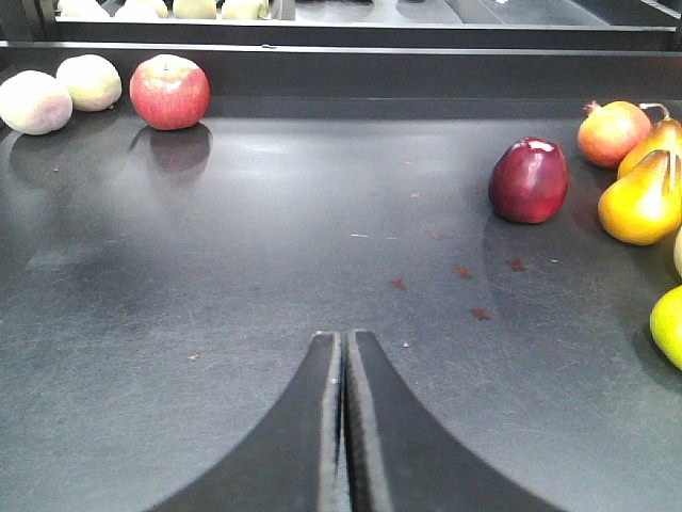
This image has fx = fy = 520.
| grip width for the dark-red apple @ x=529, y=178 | 75 mm |
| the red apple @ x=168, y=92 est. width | 101 mm |
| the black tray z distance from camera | 492 mm |
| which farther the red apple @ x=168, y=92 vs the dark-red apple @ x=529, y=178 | the red apple |
